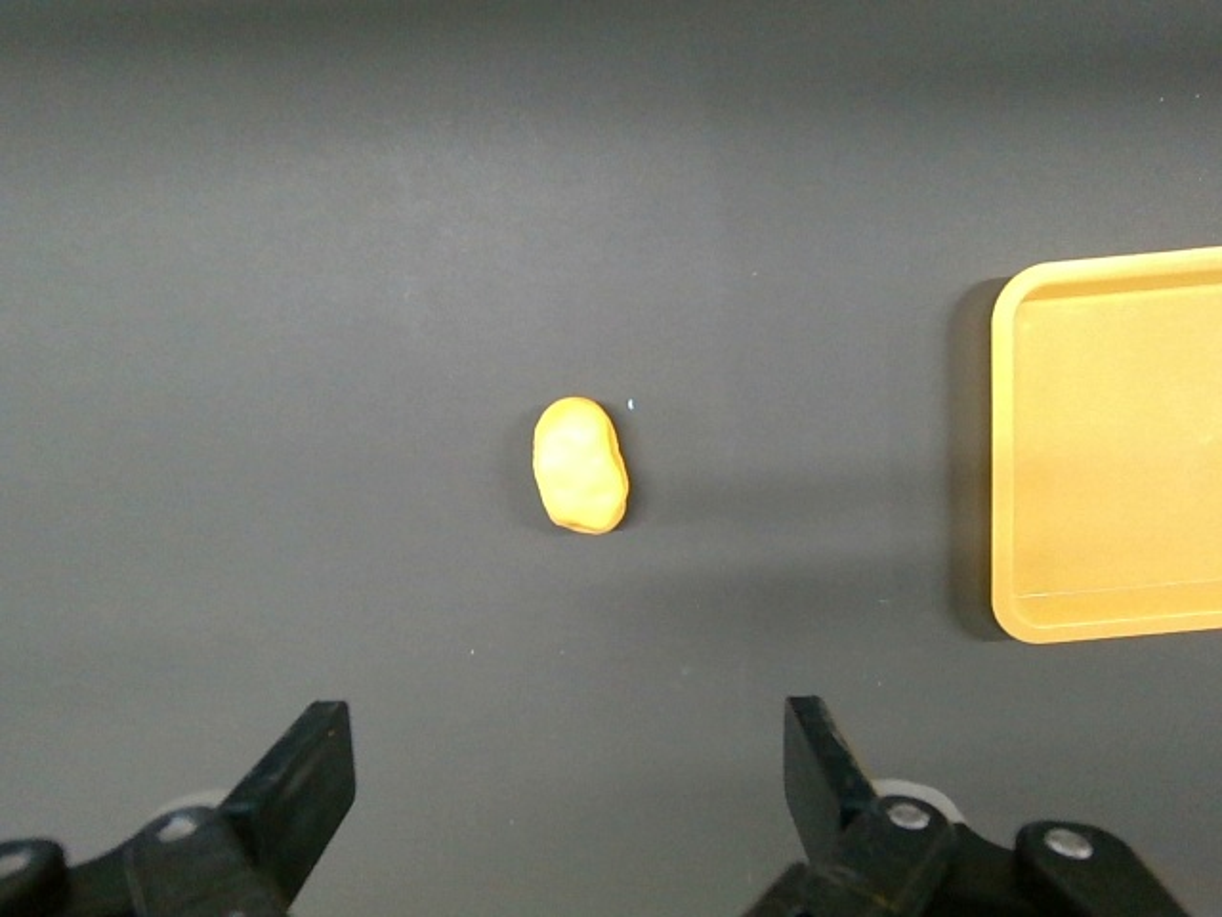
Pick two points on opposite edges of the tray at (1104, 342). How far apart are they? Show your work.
Physical size ≈ 26.1 cm
Opposite edges: (1106, 258), (1106, 637)
Size in the image = 637 - 258 = 379 px
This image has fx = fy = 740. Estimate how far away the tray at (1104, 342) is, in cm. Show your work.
Depth = focal length × physical size / size in the image = 740 × 26.1 / 379 = 51.0 cm
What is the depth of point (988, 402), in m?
0.520
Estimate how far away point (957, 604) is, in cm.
54.6
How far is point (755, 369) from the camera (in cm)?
51.8
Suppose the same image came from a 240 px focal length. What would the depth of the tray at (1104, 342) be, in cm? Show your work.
Depth = focal length × physical size / size in the image = 240 × 26.1 / 379 = 16.5 cm
